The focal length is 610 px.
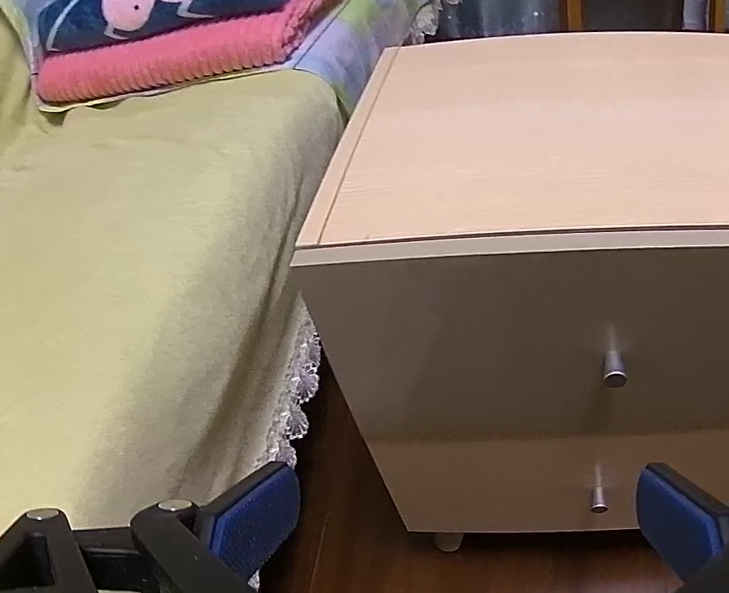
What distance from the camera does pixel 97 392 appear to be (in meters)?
0.429

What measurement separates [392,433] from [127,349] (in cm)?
23.9

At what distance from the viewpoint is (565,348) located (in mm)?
425

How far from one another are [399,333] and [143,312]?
0.212 metres

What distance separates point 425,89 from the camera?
0.558 meters

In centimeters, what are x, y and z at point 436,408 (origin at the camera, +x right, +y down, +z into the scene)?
(5.9, 9.2, 49.5)

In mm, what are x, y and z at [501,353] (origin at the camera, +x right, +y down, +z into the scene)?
(101, 42, 440)

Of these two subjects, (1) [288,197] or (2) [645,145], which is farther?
(1) [288,197]

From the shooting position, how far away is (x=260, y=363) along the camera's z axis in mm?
573

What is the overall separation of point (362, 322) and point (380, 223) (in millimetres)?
75

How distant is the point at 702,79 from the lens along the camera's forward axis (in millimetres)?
480

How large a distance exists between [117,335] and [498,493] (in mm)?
388

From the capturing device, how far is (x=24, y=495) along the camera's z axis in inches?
14.82

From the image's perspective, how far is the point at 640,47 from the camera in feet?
1.802

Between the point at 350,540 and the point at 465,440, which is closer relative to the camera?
the point at 465,440

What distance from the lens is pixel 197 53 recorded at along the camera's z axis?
86.8 cm

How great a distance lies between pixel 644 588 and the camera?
57.2 centimetres

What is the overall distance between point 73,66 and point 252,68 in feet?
1.300

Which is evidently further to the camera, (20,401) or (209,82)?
(209,82)

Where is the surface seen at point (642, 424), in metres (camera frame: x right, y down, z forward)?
(0.233, 0.107, 0.467)

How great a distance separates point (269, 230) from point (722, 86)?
45.3 centimetres
